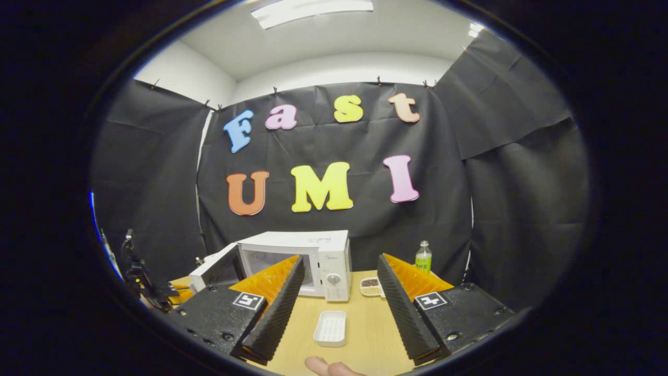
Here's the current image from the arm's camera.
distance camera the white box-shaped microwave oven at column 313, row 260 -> 0.503 metres
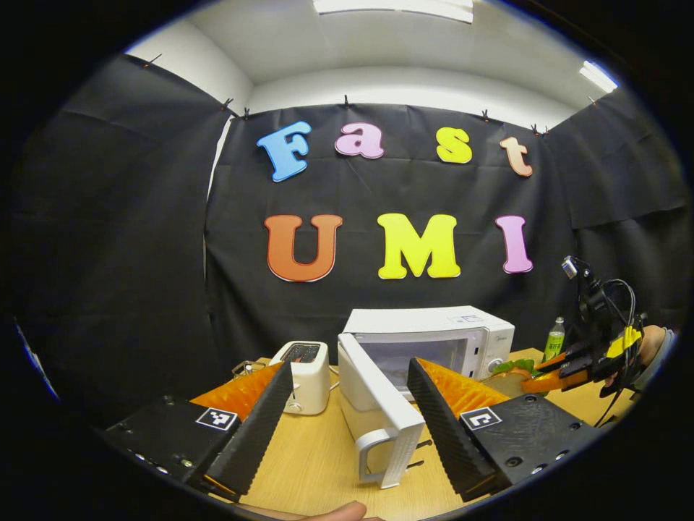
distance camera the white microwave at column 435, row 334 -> 0.430 metres
